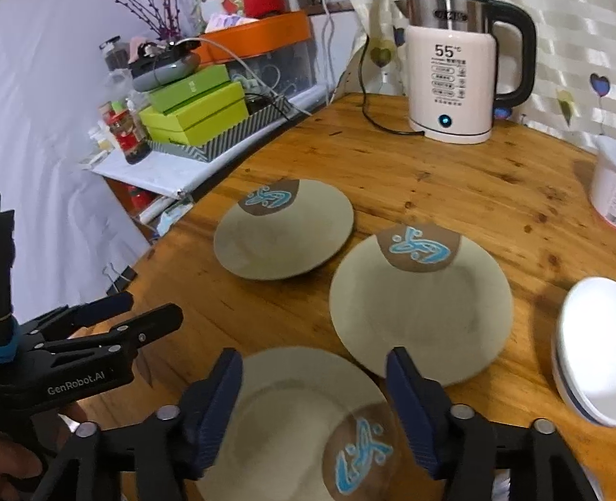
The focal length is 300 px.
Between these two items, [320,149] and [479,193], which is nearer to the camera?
[479,193]

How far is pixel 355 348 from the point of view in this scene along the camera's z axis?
202 millimetres

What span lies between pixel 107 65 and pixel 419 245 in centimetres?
114.2

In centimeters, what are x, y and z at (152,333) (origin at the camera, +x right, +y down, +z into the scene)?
(-9.6, 4.9, 15.9)

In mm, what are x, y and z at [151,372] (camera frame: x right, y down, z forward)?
(-152, 114, 239)

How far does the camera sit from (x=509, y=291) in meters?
0.198

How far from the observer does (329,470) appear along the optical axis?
0.157 m

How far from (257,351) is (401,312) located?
0.122m

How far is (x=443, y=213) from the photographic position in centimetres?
29.7

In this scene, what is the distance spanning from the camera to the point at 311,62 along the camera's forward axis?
0.655 m

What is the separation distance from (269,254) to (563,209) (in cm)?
36.3

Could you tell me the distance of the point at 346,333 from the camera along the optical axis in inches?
8.33

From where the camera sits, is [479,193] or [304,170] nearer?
[479,193]

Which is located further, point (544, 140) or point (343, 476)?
point (544, 140)

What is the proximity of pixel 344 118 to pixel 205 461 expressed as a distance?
549 mm

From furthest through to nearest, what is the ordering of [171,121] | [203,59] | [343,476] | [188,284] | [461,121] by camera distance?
1. [203,59]
2. [171,121]
3. [461,121]
4. [188,284]
5. [343,476]

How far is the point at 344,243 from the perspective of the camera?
0.972ft

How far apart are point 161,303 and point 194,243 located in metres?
0.088

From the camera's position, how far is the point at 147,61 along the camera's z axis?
0.448 m

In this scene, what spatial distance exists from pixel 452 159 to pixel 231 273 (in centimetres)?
32.4

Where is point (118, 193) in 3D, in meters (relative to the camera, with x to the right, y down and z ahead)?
(-0.717, -0.232, 0.947)

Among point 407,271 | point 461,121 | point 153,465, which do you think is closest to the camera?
point 153,465

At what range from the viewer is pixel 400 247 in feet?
0.848
